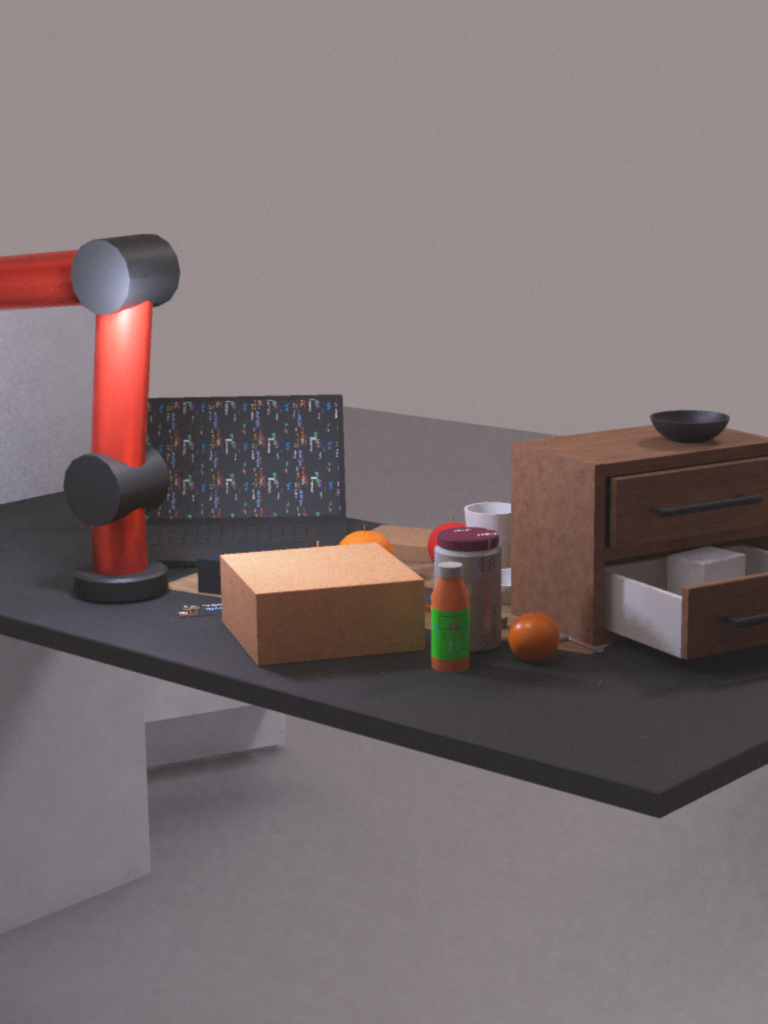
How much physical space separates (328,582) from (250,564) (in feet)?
0.467

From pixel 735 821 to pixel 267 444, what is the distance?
141.1 centimetres

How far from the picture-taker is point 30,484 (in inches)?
135.15

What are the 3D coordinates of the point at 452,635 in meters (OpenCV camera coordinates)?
(0.083, 0.150, 2.401)

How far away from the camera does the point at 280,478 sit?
3190 mm

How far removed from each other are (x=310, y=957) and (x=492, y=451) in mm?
4676

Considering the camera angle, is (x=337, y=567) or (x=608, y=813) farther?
(x=608, y=813)

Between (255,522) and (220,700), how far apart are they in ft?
3.738

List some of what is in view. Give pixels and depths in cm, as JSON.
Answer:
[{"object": "bowl", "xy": [689, 425], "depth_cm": 255.8}, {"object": "jar", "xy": [476, 580], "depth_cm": 245.5}]

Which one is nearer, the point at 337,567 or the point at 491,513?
the point at 337,567

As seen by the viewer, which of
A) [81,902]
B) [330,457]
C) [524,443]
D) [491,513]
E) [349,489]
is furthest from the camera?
[349,489]

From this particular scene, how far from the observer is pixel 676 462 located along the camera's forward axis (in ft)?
8.273

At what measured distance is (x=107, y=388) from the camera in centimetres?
269.0

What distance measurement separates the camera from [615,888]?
368.4 cm

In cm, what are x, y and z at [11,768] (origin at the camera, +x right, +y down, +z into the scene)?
(-65.7, 45.2, 348.7)

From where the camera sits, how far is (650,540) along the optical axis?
250.8cm

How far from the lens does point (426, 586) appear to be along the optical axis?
2.809 m

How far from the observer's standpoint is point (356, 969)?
3.364 meters
